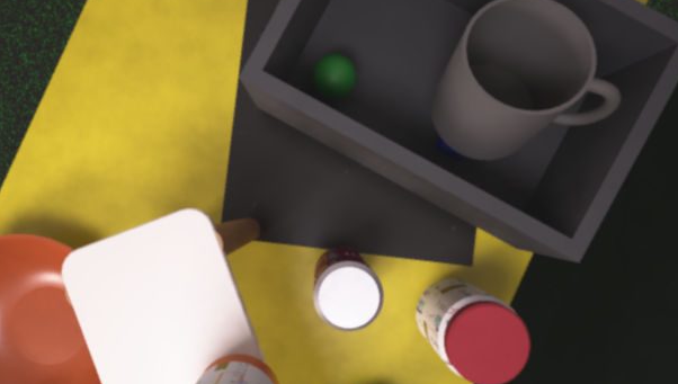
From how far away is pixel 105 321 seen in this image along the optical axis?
29.5 cm

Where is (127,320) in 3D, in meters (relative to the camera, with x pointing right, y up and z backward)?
(-0.130, -0.079, -0.296)

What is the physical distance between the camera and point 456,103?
0.377 meters

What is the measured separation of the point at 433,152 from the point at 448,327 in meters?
0.184

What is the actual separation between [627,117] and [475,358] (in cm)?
22.8

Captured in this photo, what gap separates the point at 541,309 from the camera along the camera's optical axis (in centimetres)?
95.0

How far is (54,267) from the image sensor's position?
0.478m

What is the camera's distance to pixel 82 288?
0.969 feet

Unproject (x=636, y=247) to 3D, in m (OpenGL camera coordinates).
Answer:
(0.451, -0.084, -0.770)

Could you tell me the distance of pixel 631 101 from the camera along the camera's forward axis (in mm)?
418

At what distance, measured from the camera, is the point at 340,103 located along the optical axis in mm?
502

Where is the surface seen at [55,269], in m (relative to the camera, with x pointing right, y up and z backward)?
(-0.285, -0.078, -0.480)

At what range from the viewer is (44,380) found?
1.571ft

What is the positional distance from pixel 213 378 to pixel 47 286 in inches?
12.70

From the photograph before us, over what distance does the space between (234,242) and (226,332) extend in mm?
69

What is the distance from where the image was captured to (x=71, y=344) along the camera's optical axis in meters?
0.484
